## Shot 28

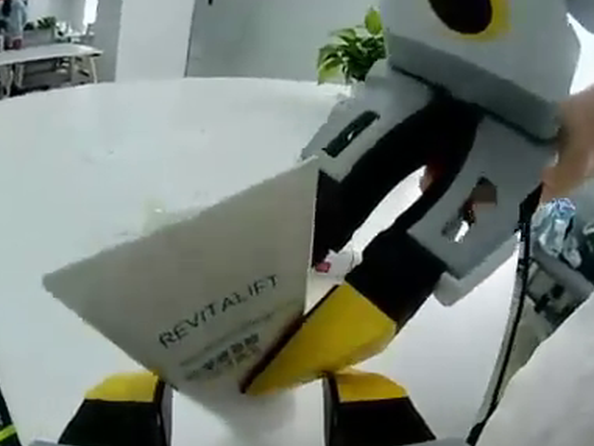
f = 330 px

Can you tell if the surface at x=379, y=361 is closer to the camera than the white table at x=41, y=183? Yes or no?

yes

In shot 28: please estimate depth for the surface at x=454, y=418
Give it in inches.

8.6

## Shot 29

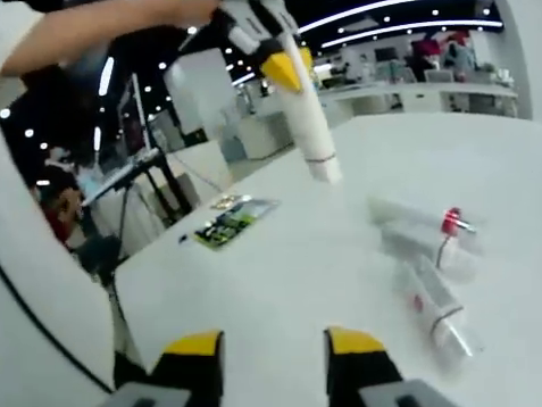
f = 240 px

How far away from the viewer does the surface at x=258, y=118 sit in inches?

144.5

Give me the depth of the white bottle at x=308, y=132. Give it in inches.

9.9

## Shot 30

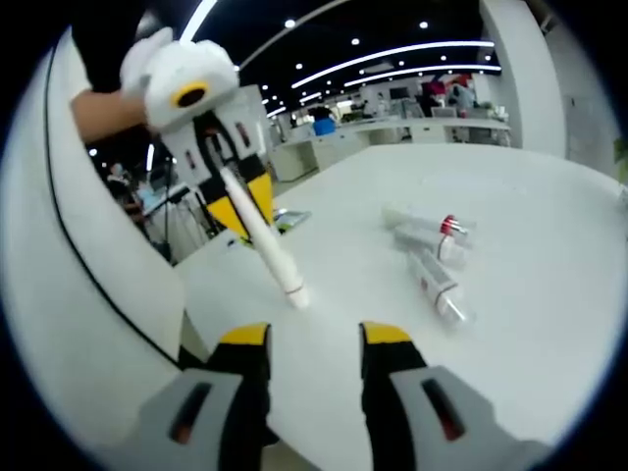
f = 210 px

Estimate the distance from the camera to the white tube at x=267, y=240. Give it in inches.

7.3

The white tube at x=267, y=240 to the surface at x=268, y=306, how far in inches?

4.8

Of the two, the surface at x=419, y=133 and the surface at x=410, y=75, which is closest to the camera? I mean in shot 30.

surface at x=419, y=133

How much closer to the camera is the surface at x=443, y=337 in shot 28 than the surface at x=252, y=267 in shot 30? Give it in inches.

2.4

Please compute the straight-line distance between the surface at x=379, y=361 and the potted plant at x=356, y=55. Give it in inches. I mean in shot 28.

37.7

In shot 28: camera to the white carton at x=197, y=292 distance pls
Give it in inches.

2.6

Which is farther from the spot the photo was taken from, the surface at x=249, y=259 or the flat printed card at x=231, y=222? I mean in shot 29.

flat printed card at x=231, y=222

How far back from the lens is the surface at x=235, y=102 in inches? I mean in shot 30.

5.5

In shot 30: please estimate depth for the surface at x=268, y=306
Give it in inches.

10.4

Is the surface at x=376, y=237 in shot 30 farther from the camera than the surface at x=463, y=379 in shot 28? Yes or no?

yes

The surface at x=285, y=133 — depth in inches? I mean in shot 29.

157.1

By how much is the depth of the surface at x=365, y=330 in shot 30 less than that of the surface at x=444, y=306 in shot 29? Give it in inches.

1.3

